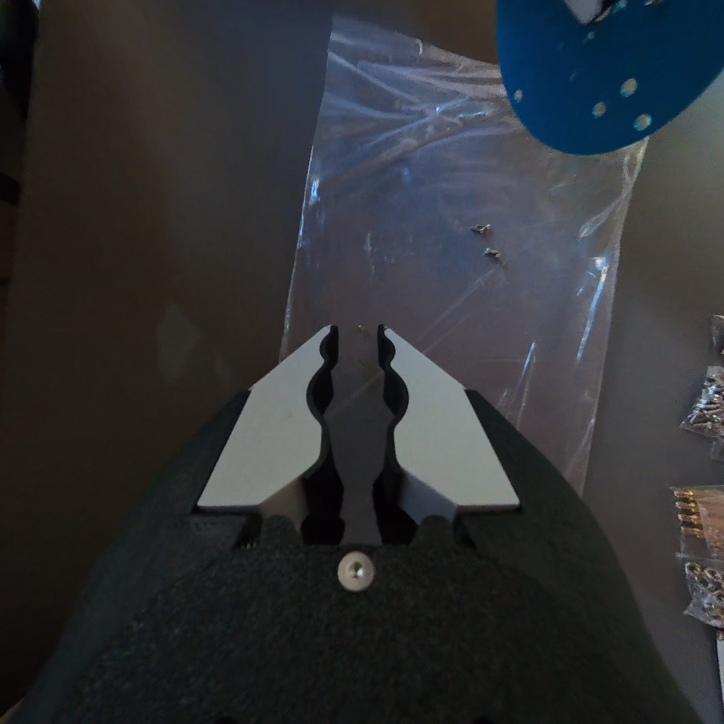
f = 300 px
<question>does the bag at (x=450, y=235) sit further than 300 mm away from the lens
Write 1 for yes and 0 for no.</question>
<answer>0</answer>
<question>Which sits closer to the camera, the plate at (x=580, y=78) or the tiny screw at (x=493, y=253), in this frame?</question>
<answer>The plate</answer>
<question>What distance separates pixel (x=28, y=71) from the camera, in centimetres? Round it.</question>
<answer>17 cm</answer>
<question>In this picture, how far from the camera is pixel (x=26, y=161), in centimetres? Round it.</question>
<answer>17 cm</answer>
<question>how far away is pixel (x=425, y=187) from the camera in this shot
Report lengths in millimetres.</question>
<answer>172 mm</answer>
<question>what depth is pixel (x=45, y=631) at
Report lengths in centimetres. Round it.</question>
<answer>16 cm</answer>
